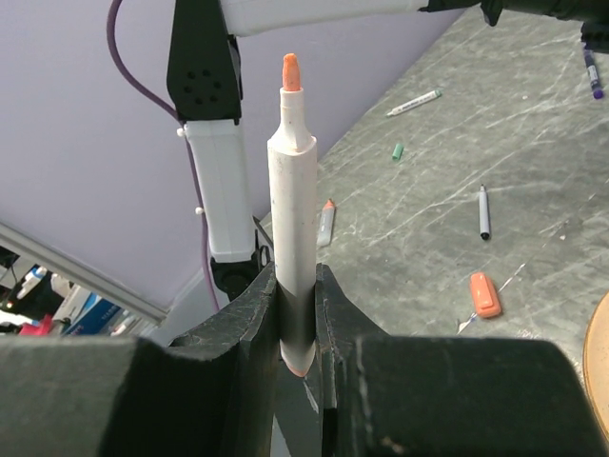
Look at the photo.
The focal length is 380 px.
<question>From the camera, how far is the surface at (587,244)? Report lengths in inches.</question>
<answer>14.4</answer>
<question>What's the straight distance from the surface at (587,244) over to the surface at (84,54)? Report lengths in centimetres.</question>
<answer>74.8</answer>
